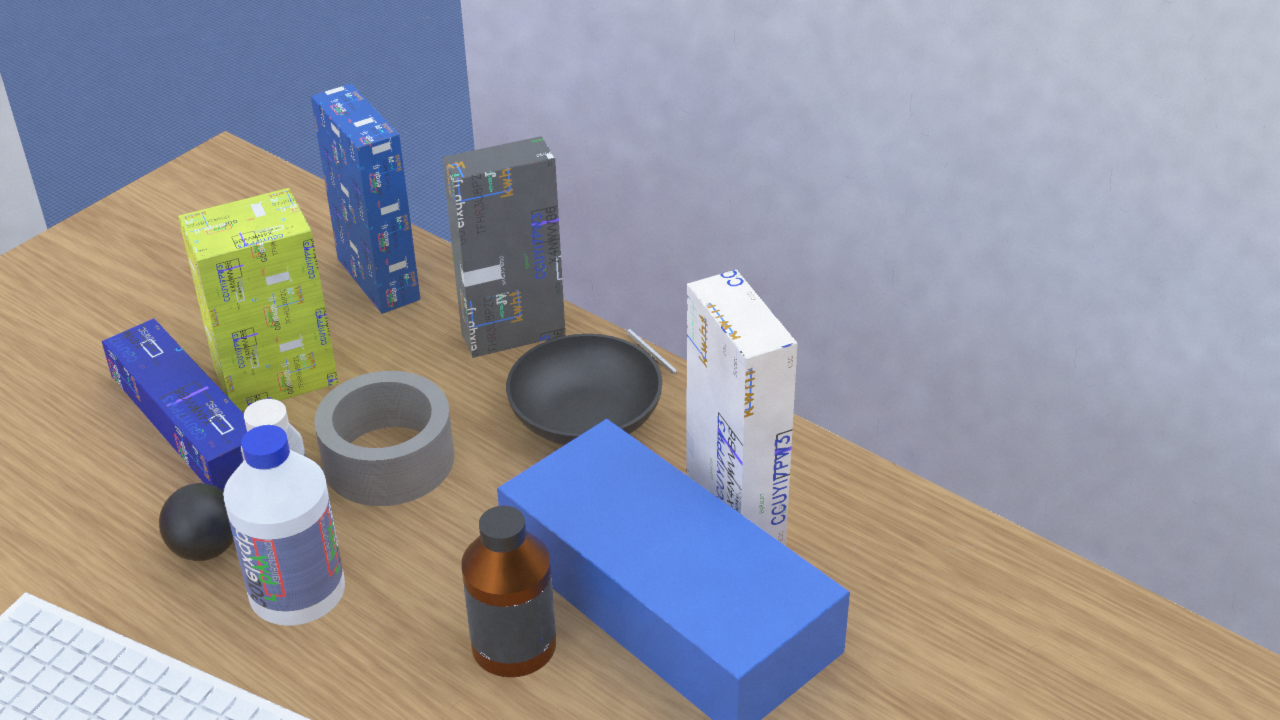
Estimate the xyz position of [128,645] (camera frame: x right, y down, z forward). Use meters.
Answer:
(-0.352, 0.197, 1.147)

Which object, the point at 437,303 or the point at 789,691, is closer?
the point at 789,691

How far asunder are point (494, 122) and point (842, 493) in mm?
868

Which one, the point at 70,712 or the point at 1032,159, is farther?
the point at 1032,159

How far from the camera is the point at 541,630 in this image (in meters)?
1.122

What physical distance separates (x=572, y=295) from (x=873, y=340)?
1.473 ft

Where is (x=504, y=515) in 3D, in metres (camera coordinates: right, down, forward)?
(-0.088, 0.101, 1.087)

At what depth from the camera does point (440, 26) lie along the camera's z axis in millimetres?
3206

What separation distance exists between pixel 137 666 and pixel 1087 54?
90.2 cm

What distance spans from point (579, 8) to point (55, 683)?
94.6cm

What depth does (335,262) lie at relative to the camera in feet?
4.938

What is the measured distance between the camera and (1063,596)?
1186 mm

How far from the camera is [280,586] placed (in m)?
1.151

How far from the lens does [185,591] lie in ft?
3.948

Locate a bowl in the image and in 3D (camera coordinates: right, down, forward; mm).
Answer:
(583, 386), at (-46, 22, 1363)

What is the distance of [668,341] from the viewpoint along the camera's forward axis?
1981mm

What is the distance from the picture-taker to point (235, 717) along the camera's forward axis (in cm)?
109.5

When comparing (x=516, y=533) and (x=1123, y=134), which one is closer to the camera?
(x=516, y=533)
